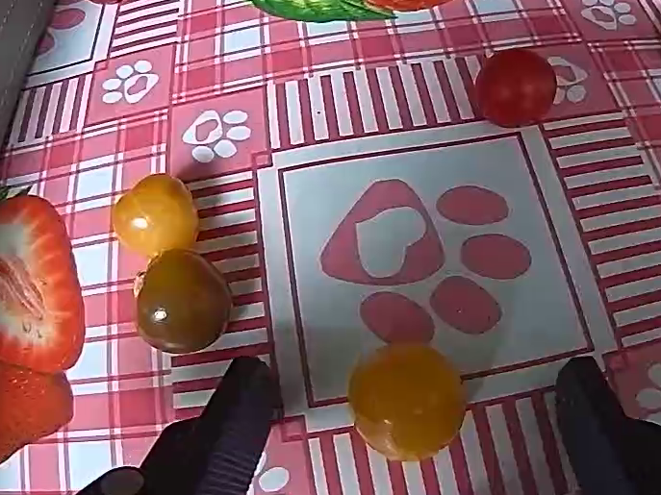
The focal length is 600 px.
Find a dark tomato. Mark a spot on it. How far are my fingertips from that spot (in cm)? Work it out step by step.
Where the fingertips would meet: pixel (413, 370), depth ≈ 13.1 cm
Dark tomato: pixel (517, 85), depth ≈ 14.4 cm
Forward = object depth - fingertip depth = 14.4 - 13.1 = 1.3 cm
Right of the fingertips ≈ 2.6 cm
Down from the fingertips ≈ -6.7 cm
Straight-line distance = √(forward² + right² + down²) = √(1.3² + 2.6² + (-6.7)²) = 7.3 cm
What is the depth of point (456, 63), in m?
0.168
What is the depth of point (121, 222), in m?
0.126
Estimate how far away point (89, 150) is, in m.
0.154
